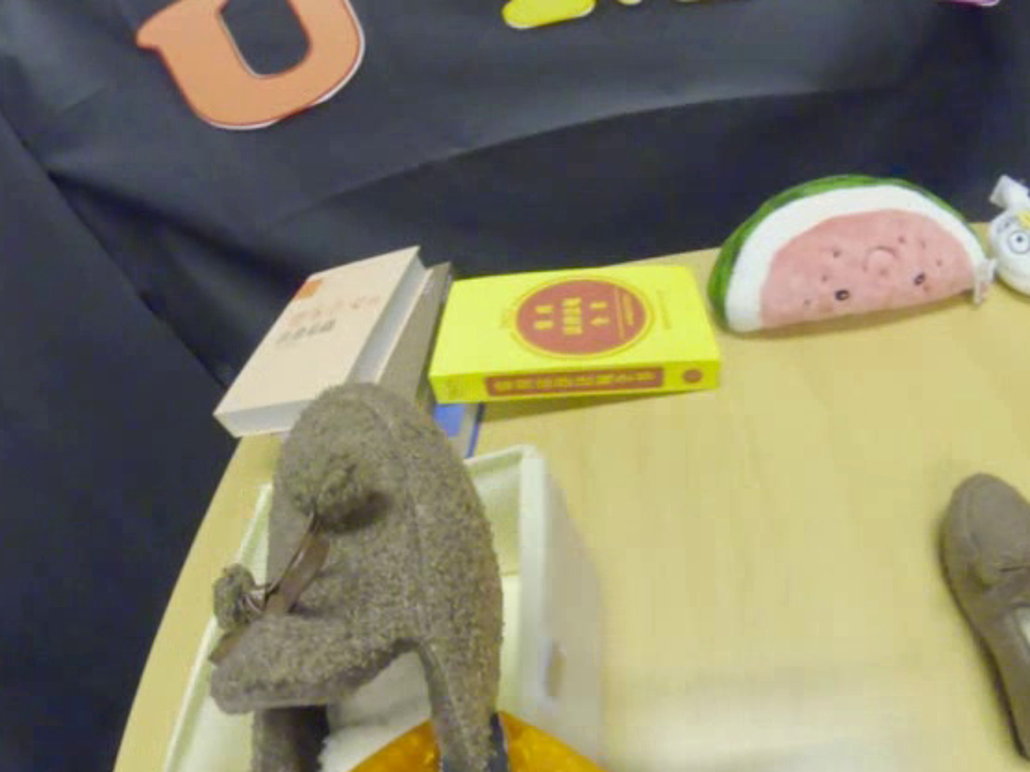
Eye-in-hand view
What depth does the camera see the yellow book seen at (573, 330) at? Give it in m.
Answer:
around 0.549 meters
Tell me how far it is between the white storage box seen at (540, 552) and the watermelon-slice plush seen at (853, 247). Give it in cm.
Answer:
around 45.1 centimeters
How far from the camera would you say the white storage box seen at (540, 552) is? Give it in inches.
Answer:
around 10.6 inches
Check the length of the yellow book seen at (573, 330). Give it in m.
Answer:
around 0.264 meters
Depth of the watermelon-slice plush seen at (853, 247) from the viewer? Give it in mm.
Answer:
around 449 millimeters
